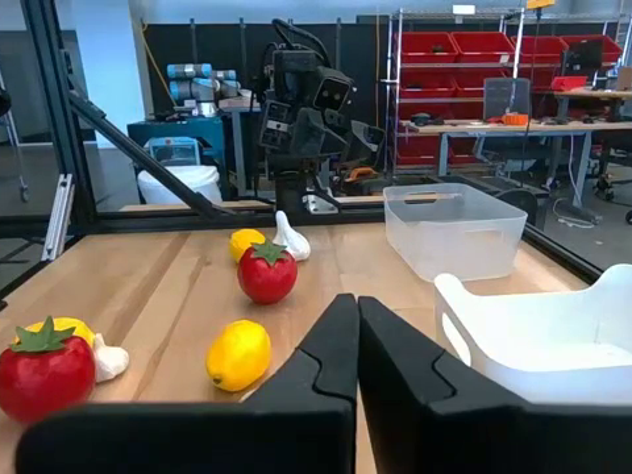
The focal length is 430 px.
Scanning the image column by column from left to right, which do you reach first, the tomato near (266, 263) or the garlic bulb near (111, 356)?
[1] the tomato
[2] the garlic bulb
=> 2
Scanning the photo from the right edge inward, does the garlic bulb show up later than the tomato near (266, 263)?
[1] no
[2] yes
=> 2
